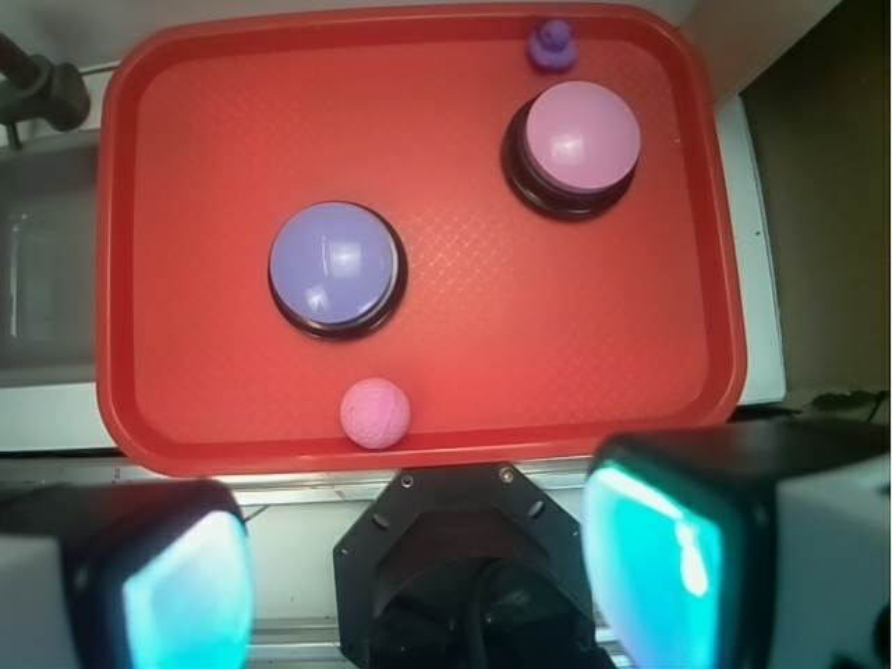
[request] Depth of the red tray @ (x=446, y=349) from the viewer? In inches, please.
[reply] Depth: 11.5 inches.
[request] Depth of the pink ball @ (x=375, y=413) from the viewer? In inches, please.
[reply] Depth: 9.9 inches.
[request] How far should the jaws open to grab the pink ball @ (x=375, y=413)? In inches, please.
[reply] 1.5 inches wide.
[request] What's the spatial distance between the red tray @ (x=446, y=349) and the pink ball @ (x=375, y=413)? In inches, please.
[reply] Somewhere around 2.6 inches.
